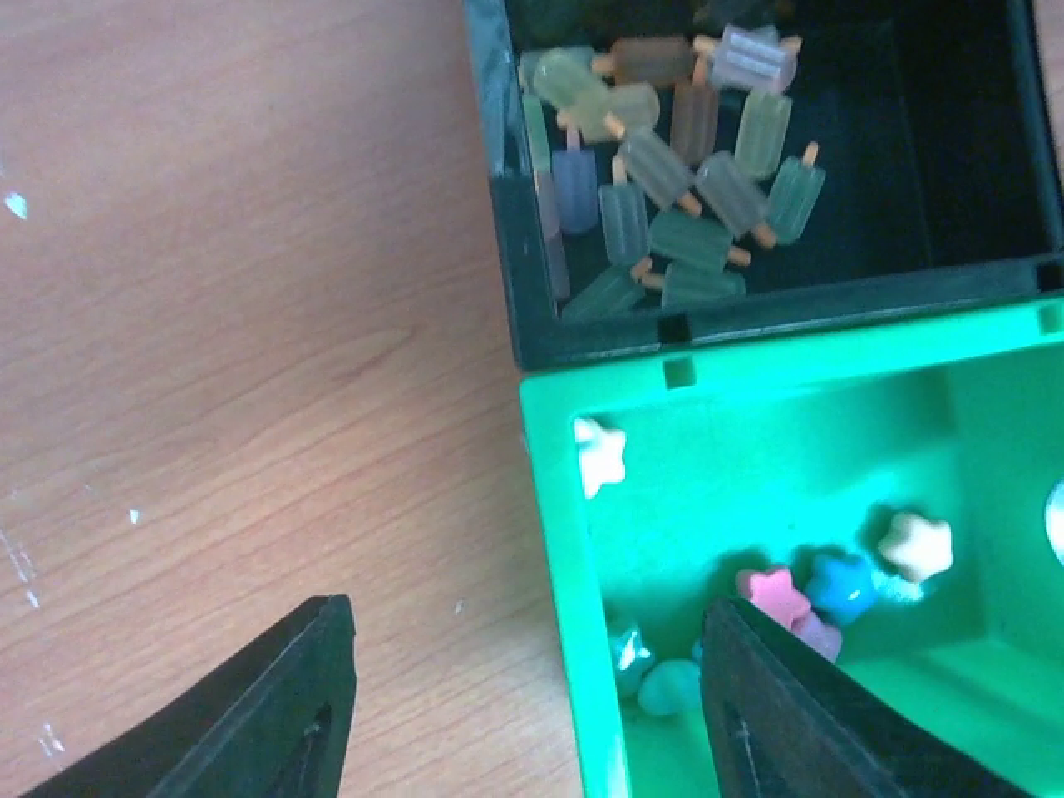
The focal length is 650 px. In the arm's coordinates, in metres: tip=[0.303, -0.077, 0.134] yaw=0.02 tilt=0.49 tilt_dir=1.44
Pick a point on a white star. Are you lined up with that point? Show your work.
White star: at (918, 544)
Going straight down, the gripper lands at: (502, 524)
Error right in the picture ≈ 0.135 m
Error up in the picture ≈ -0.007 m
Picture right, in the arm's axes = (cos(yaw), sin(yaw)) = (cos(0.02), sin(0.02)) = (1.000, 0.020)
Picture up, in the arm's axes = (-sin(yaw), cos(yaw)) = (-0.020, 1.000)
Move = error right · picture right + error up · picture up = 0.135 · (1.000, 0.020) + (-0.007) · (-0.020, 1.000) = (0.135, -0.004) m
New position = tip + move = (0.303, -0.077) + (0.135, -0.004) = (0.438, -0.081) m
Length of the move = √(0.135² + (-0.004)²) = 0.135 m
Lined up (within 0.02 m)? 0.135 ≥ 0.02, so no
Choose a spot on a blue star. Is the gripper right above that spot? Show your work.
Blue star: at (840, 589)
Going straight down, the gripper lands at: (502, 524)
Error right in the picture ≈ 0.109 m
Error up in the picture ≈ -0.020 m
Picture right, in the arm's axes = (cos(yaw), sin(yaw)) = (cos(0.02), sin(0.02)) = (1.000, 0.020)
Picture up, in the arm's axes = (-sin(yaw), cos(yaw)) = (-0.020, 1.000)
Move = error right · picture right + error up · picture up = 0.109 · (1.000, 0.020) + (-0.020) · (-0.020, 1.000) = (0.109, -0.018) m
New position = tip + move = (0.303, -0.077) + (0.109, -0.018) = (0.412, -0.095) m
Length of the move = √(0.109² + (-0.018)²) = 0.110 m
Lined up (within 0.02 m)? 0.110 ≥ 0.02, so no
